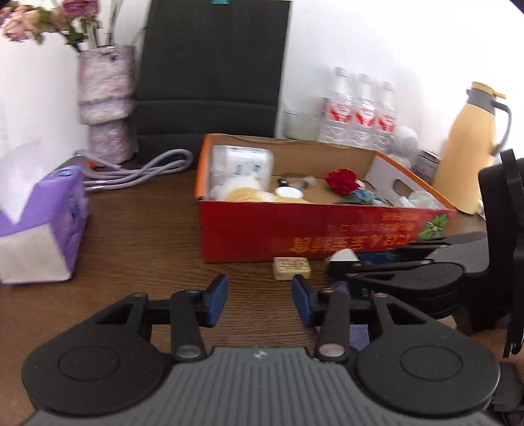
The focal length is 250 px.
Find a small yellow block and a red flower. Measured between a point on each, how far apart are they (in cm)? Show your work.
Small yellow block: pixel (284, 266), depth ~ 22.3 cm
Red flower: pixel (341, 181), depth ~ 38.4 cm
Difference in the image plane ~ 15.3 cm
Depth difference = 38.4 - 22.3 = 16.1 cm
Straight-line distance = sqrt(difference in the image plane**2 + depth difference**2) = sqrt(15.3**2 + 16.1**2) = 22.2 cm
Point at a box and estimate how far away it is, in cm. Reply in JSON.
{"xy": [235, 231], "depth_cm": 21.1}
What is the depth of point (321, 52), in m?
0.427
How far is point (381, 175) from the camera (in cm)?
42.1
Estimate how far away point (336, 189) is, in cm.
39.1
